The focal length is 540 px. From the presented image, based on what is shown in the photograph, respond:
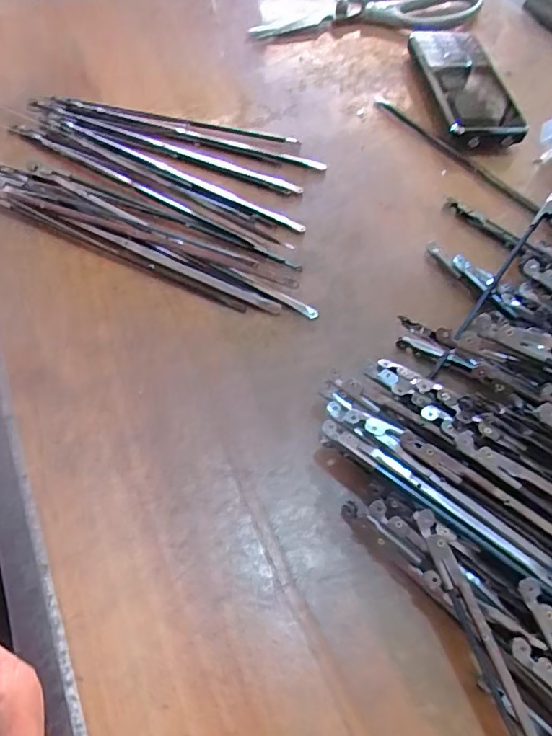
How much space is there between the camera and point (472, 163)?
0.358m

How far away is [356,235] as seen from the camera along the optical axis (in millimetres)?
314

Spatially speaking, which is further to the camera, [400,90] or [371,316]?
[400,90]

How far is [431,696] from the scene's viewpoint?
19.4cm

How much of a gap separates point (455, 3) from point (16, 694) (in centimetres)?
55.1

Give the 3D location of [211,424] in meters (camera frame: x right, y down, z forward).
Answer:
(-0.029, 0.026, 0.246)

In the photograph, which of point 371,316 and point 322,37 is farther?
point 322,37

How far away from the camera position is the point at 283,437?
24.5cm

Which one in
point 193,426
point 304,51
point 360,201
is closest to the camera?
point 193,426

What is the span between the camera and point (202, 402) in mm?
251

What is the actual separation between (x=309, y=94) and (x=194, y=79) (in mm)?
88

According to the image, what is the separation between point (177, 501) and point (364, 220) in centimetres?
19.6

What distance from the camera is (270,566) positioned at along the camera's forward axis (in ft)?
0.702

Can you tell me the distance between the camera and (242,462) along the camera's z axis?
0.237m

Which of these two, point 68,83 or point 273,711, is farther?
point 68,83

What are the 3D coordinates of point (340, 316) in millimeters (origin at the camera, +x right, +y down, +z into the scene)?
(33, -27, 283)

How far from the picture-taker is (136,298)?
11.12 inches

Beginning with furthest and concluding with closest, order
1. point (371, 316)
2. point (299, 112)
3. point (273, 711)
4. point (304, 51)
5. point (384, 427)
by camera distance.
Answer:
point (304, 51)
point (299, 112)
point (371, 316)
point (384, 427)
point (273, 711)

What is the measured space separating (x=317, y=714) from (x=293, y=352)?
152 millimetres

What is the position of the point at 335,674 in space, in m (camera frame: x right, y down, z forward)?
(0.021, 0.110, 0.195)

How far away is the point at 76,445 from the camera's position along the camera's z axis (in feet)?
0.777

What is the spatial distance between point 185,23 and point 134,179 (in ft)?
0.612

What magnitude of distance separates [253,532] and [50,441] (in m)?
0.097
